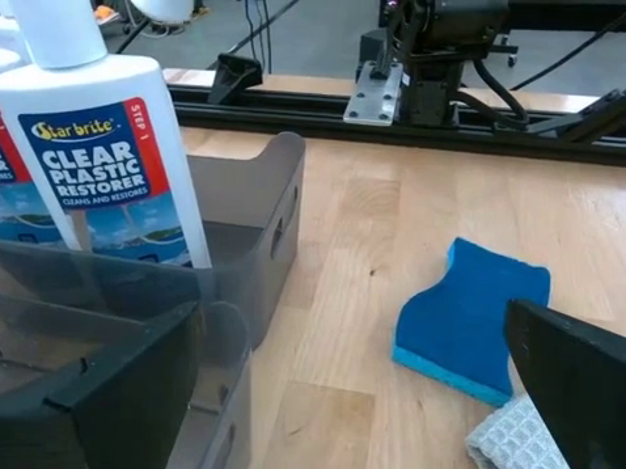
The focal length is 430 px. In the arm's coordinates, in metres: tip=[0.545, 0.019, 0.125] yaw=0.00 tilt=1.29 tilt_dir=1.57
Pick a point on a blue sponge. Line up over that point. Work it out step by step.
Blue sponge: pixel (469, 315)
Going straight down, the gripper lands: below the picture
Offset right in the picture ≈ 0.080 m
Offset up in the picture ≈ 0.096 m
Picture right, in the arm's axes = (cos(yaw), sin(yaw)) = (cos(0.00), sin(0.00)) = (1.000, 0.000)
Picture up, in the arm's axes = (-sin(yaw), cos(yaw)) = (0.000, 1.000)
Move = offset right × picture right + offset up × picture up = 0.080 × (1.000, 0.000) + 0.096 × (0.000, 1.000) = (0.080, 0.096) m
Target = tip + move = (0.545, 0.019) + (0.080, 0.096) = (0.625, 0.115) m
Length of the move = √(0.080² + 0.096²) = 0.125 m
Lined up before the move (within 0.02 m)? 0.125 ≥ 0.02, so no
